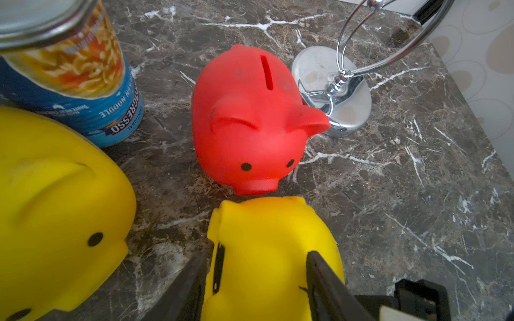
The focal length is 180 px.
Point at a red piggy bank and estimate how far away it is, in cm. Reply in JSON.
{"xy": [244, 119], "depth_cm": 10.4}
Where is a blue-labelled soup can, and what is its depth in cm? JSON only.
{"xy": [70, 69], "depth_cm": 10.2}
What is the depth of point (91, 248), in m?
0.09
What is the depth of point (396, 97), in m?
0.35
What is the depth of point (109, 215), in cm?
10.2
